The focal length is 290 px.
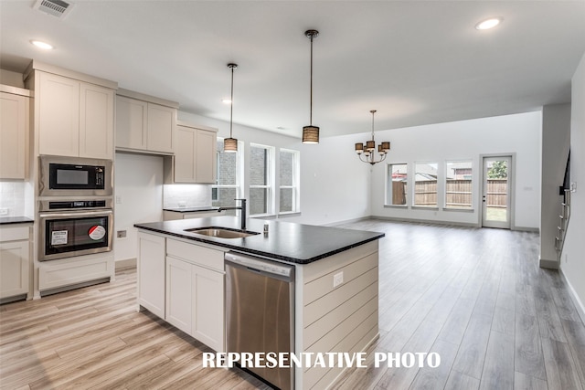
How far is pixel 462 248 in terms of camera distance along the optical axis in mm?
5957

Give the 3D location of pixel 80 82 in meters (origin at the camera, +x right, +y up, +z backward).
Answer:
(-2.59, 1.37, -3.52)

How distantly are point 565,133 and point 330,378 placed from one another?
5.20 m

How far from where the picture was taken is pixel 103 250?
3785 millimetres

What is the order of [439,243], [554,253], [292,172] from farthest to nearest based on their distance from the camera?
1. [292,172]
2. [439,243]
3. [554,253]

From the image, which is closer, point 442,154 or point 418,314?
point 418,314

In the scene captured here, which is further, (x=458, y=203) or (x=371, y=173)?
(x=371, y=173)

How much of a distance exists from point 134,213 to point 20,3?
9.73ft

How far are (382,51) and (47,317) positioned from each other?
4.29 meters

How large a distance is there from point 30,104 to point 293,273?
3755mm

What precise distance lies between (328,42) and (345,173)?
744 centimetres

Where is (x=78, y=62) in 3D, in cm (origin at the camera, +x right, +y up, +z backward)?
(-240, 149, -323)

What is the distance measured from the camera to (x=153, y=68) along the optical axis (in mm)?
3389

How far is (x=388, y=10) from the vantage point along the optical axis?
2230mm

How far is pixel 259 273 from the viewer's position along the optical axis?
6.00ft

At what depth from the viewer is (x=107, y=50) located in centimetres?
295

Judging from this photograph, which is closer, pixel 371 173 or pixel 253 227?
pixel 253 227

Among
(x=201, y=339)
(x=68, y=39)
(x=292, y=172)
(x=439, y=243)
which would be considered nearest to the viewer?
(x=201, y=339)

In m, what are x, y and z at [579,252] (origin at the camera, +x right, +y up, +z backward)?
(3.07, -0.62, -3.09)

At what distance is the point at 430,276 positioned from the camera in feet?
13.5

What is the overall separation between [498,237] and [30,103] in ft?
30.7

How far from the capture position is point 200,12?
2285mm

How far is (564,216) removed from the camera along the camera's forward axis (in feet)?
13.0
